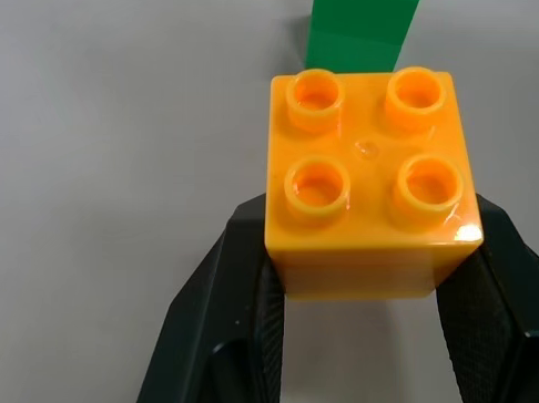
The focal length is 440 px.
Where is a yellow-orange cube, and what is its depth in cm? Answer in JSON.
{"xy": [373, 216], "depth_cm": 7.0}
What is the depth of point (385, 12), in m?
0.139
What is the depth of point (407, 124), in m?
0.076
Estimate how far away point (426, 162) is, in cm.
7.0
